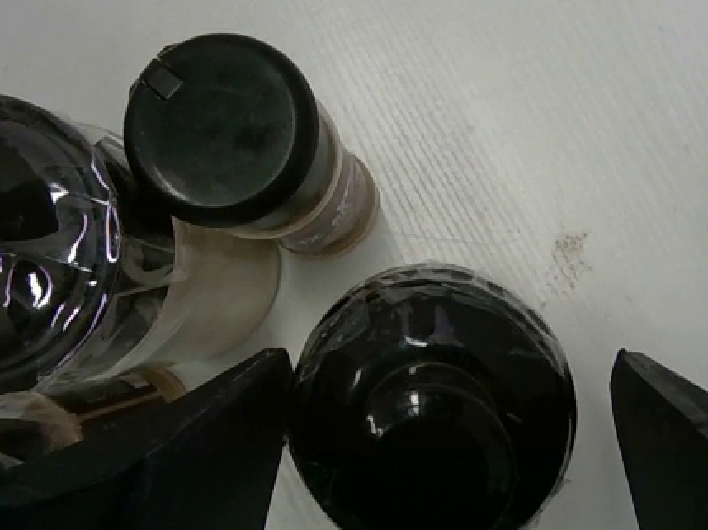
Query: What's the spacing between the jaw tips and the black-cap bottle?
Result: 5.5cm
